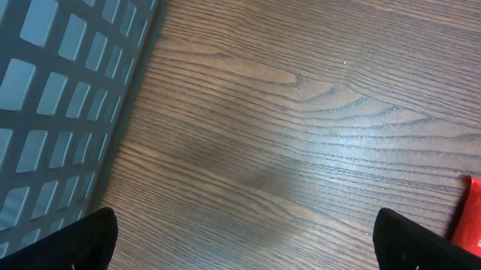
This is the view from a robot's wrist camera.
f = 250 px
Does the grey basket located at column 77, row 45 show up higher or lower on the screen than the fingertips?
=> higher
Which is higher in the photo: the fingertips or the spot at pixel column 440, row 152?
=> the spot at pixel column 440, row 152
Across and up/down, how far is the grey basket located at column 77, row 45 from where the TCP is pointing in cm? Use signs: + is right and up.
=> [-9.9, 5.7]
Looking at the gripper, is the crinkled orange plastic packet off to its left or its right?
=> right
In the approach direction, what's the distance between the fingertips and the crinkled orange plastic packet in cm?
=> 7.9
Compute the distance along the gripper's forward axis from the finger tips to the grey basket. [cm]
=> 8.5
